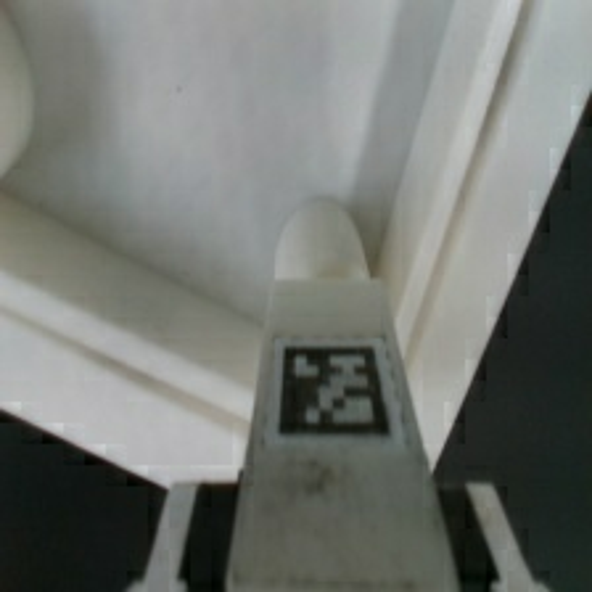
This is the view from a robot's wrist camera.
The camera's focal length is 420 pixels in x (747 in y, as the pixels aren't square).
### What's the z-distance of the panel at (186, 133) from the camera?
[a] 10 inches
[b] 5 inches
[b]

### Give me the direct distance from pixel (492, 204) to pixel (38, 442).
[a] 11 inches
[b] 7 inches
[b]

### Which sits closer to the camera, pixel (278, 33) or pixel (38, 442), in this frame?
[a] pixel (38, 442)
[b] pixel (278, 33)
[b]

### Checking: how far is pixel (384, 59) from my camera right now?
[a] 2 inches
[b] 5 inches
[b]

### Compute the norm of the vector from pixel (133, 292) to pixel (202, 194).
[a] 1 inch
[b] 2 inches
[a]

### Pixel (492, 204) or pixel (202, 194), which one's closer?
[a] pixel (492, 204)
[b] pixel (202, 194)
[a]

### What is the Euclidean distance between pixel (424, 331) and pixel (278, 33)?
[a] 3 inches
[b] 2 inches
[a]

